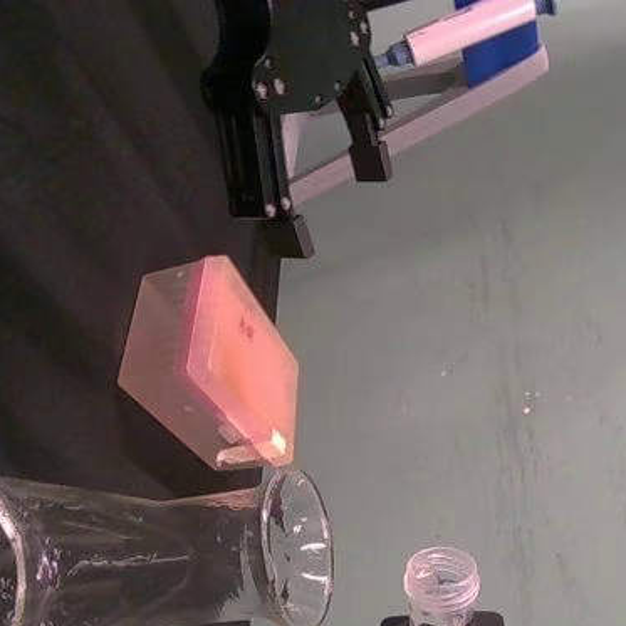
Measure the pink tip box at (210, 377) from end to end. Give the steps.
Actual span ≈ 13.4 cm
Opposite edges: (144, 276), (267, 463)
Apparent span = √((267 - 144)² + (463 - 276)²) = 224 px
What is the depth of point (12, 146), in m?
0.300
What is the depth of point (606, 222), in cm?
98.2
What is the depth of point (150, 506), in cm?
18.1
